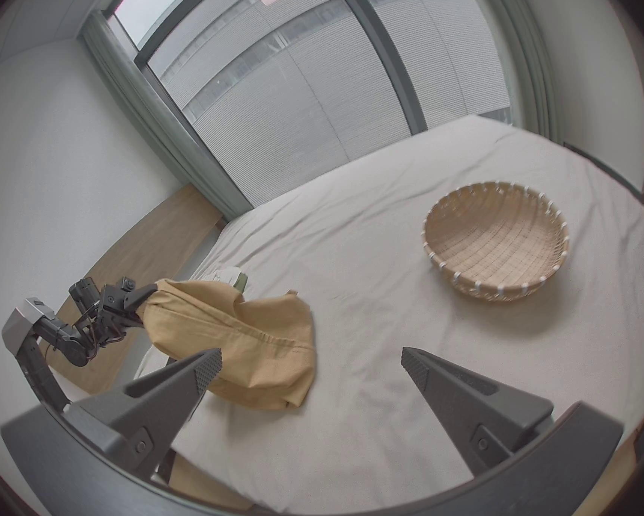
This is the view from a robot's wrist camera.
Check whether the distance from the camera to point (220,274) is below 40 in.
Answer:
yep
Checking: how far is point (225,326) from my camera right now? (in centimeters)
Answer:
28.4
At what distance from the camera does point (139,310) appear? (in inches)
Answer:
8.7
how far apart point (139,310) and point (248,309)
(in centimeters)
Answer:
19.2
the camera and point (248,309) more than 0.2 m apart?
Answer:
yep
